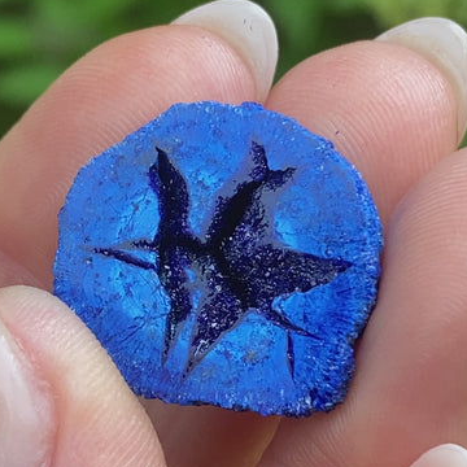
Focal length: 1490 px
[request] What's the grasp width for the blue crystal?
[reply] For the blue crystal, the width is 24 millimetres.
